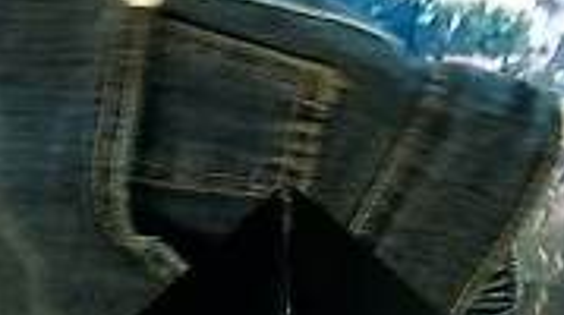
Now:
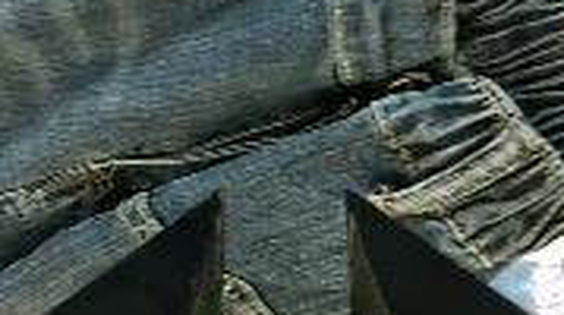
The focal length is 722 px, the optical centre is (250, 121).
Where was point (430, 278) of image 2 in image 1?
on the gripper
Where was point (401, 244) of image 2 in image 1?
on the gripper
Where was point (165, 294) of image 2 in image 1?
on the gripper
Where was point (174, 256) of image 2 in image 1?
on the gripper
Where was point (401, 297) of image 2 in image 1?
on the gripper
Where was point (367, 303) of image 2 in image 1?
on the gripper
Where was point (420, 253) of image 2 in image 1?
on the gripper
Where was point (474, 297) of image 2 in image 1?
on the gripper
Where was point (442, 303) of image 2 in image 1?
on the gripper
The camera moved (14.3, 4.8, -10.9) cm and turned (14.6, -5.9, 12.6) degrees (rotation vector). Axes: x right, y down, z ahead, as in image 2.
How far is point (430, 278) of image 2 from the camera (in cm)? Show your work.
In image 1: it moves with the camera, so can't triangulate
Estimated depth ≈ 12.2 cm
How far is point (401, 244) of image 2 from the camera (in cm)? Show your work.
In image 1: it moves with the camera, so can't triangulate
Estimated depth ≈ 13.6 cm
